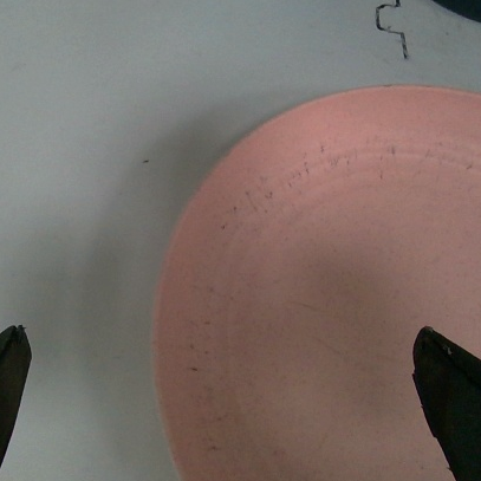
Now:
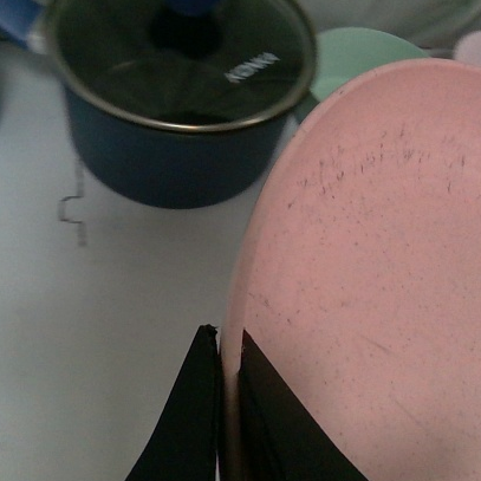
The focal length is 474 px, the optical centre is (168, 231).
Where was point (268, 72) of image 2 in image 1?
out of view
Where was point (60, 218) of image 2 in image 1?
[377, 26]
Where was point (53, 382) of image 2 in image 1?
[390, 193]
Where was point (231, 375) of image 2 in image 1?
on the gripper
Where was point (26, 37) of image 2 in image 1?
out of view
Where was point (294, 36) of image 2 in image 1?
out of view
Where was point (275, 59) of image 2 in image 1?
out of view
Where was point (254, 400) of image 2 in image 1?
on the gripper
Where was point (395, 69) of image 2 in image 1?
out of view
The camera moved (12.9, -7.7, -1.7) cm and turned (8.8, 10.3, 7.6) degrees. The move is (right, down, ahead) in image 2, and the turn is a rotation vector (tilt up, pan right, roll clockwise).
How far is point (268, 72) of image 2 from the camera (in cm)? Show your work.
In image 1: out of view, so can't triangulate
Depth ~ 27.6 cm
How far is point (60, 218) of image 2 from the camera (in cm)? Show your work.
In image 1: (377, 26)
Lens distortion: small
Corrected for the turn = (377, 26) rotated by (-8.8, -10.3, -7.6) degrees = (253, 99)
Parallax in x = 253 - 60 = 193 px
Pixels from centre = 253 - 168 = 85 px
Depth = (focal length * move right - pixels from centre * move ahead) / parallax = (474 * 12.9 - 85 * (-1.7)) / 193 = (6114.6 - (-144.5)) / 193 = 6259.1 / 193 = 32.4 cm
